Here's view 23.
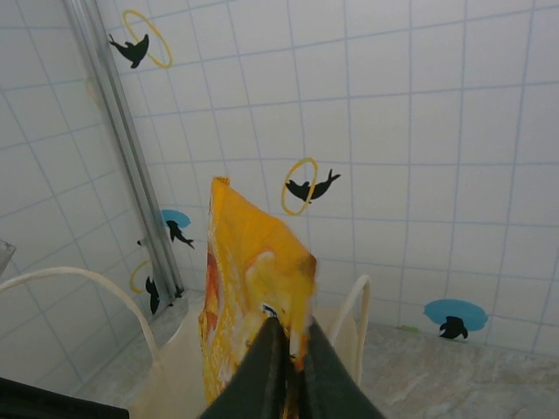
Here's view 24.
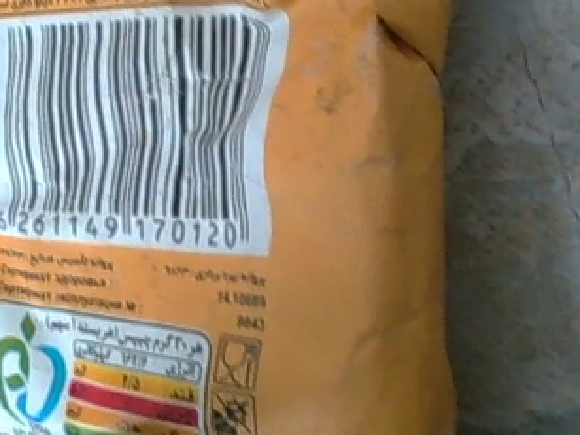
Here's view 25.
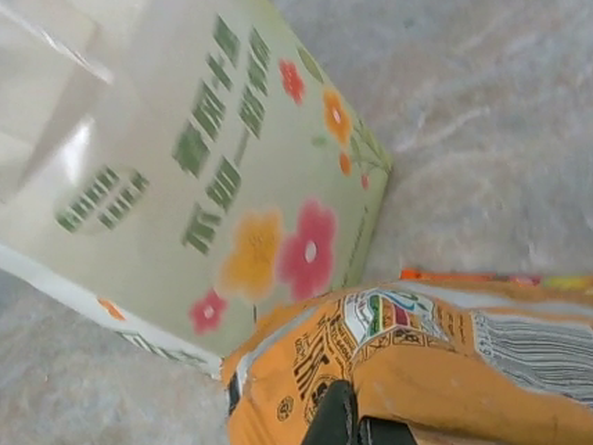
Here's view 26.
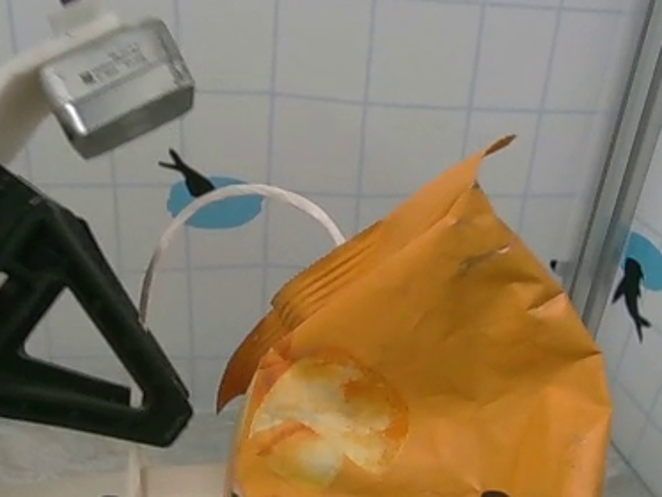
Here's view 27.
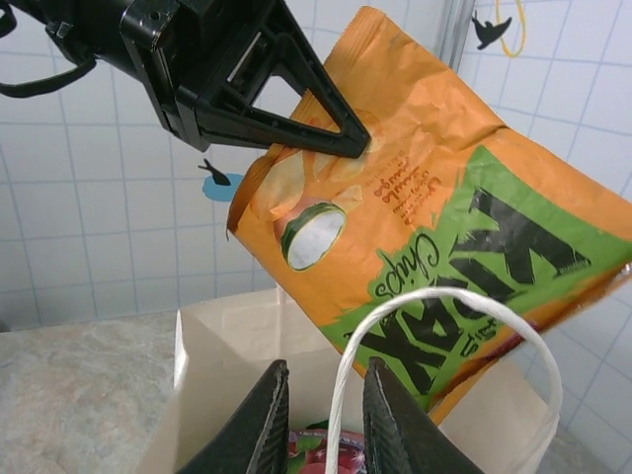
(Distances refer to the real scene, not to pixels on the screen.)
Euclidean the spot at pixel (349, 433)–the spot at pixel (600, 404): 0.384 m
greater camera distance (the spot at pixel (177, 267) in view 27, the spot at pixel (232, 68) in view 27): the spot at pixel (177, 267) in view 27
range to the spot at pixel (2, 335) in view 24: 0.106 m
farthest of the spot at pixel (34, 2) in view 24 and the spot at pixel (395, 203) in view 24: the spot at pixel (34, 2) in view 24
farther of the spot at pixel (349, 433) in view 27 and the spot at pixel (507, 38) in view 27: the spot at pixel (507, 38) in view 27
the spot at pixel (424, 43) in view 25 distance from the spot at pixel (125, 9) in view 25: 0.299 m
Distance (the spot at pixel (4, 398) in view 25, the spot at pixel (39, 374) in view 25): 0.047 m
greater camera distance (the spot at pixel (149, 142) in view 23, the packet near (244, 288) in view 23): the spot at pixel (149, 142) in view 23
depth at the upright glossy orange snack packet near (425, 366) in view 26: 0.119 m
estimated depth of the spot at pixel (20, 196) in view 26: 0.187 m
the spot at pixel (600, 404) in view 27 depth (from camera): 0.490 m
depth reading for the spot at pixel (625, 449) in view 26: 0.675 m
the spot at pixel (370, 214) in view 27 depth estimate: 0.186 m
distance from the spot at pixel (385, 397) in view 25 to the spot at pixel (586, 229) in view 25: 0.326 m
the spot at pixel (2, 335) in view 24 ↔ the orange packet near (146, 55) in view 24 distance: 0.048 m
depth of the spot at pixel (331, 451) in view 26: 0.124 m
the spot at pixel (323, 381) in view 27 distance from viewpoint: 0.300 m
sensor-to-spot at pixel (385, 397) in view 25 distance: 0.078 m
